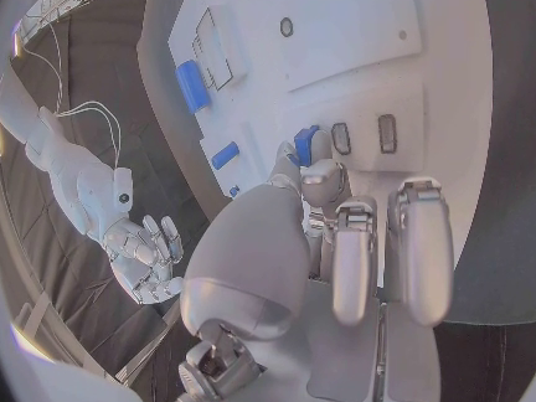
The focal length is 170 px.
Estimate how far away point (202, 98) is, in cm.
20.7
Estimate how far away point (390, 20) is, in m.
0.070
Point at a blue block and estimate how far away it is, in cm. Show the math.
Location: (194, 89)
Endpoints: (183, 64), (201, 108)
Size in the image = sqrt((201 - 183)^2 + (108 - 64)^2) = 48 px
Physical size ≈ 5.8 cm
Depth = focal length * physical size / size in the image = 170 * 5.8 / 48 = 20.5 cm
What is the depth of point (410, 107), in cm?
8.8
